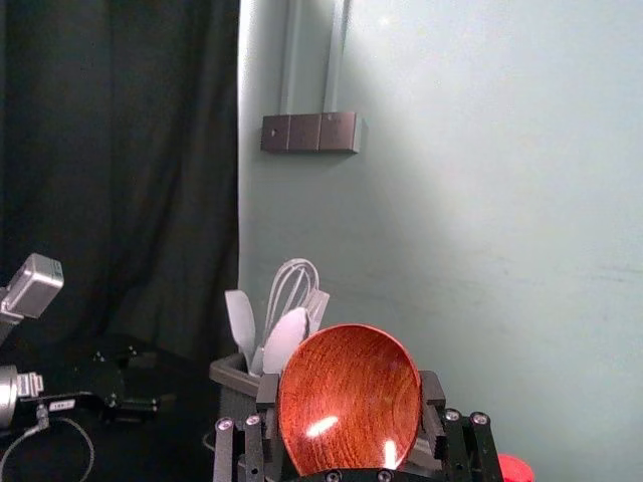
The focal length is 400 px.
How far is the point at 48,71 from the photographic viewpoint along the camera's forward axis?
28.38 inches

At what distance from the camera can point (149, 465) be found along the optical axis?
1.540 ft

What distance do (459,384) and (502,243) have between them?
0.989 ft

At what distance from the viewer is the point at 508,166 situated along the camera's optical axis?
759mm

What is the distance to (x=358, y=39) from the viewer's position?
90.9cm

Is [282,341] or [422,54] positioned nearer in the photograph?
[282,341]

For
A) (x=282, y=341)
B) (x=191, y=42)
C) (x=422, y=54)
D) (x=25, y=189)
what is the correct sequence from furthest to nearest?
(x=191, y=42)
(x=422, y=54)
(x=25, y=189)
(x=282, y=341)

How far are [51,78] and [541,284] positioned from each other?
0.99 m

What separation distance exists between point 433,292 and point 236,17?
0.84 metres

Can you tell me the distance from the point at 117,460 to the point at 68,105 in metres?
0.64

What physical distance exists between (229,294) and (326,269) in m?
0.56

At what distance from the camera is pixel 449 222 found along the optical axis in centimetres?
81.5

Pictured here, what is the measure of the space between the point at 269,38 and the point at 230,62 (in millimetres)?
119

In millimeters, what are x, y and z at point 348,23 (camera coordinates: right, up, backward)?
(65, 512, -922)

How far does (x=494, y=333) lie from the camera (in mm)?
775

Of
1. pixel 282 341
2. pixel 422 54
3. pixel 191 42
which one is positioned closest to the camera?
pixel 282 341

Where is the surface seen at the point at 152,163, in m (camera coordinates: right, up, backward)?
(-0.385, 0.180, -0.900)

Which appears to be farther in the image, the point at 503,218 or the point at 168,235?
the point at 168,235

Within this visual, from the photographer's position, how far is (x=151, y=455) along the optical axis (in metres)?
0.49

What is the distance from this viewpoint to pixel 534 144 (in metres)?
0.74

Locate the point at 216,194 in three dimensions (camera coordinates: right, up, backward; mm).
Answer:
(-262, 120, -998)

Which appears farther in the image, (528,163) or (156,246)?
(156,246)

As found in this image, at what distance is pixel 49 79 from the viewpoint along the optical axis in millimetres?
724
